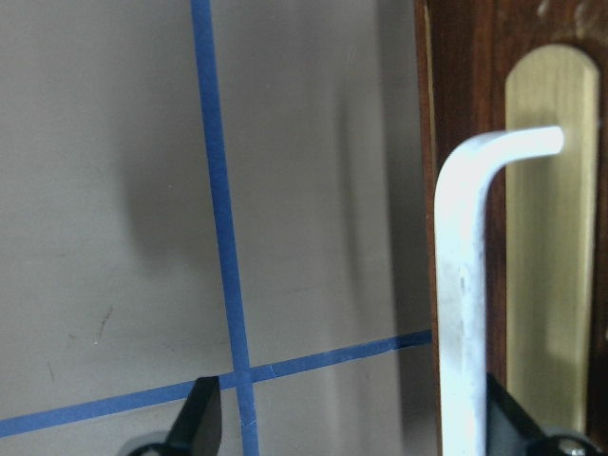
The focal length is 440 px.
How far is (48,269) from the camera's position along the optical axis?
22.7 cm

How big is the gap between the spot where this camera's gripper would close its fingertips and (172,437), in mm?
67

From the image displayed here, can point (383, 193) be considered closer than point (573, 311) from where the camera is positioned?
No

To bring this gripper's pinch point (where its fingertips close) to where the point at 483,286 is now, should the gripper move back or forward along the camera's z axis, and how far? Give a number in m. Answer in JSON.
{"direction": "back", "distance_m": 0.035}

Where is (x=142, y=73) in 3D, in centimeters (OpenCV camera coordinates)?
(-8.4, -8.0, 22.6)

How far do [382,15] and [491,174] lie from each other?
0.576ft

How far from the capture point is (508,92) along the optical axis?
0.493 ft

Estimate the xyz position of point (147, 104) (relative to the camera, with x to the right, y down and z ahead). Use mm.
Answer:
(-82, -65, 229)

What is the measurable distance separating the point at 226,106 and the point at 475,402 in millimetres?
187

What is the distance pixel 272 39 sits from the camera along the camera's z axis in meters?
0.242

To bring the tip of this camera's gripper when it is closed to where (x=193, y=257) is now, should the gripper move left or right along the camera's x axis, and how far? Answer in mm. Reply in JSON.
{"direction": "left", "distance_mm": 76}

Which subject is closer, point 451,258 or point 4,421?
point 451,258

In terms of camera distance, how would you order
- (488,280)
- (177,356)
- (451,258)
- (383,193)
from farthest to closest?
(383,193) > (177,356) > (488,280) > (451,258)

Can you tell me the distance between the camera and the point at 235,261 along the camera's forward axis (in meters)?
0.257

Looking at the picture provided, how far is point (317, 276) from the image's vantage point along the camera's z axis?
0.900 ft

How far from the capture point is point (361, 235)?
279mm

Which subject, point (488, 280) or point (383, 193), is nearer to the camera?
point (488, 280)

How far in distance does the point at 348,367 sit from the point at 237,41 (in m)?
0.210

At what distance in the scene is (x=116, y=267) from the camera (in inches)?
9.34

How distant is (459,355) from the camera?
12.7 centimetres

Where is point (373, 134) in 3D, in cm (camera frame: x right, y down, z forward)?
(4.1, -5.8, 27.0)

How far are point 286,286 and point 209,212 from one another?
2.55 inches

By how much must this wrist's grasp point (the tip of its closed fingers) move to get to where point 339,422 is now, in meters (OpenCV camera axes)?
(0.010, 0.072, 0.136)

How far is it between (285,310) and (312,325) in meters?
0.021

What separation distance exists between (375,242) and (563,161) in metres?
0.158

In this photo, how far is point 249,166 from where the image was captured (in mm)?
250

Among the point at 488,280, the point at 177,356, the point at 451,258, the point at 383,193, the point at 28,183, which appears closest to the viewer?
the point at 451,258
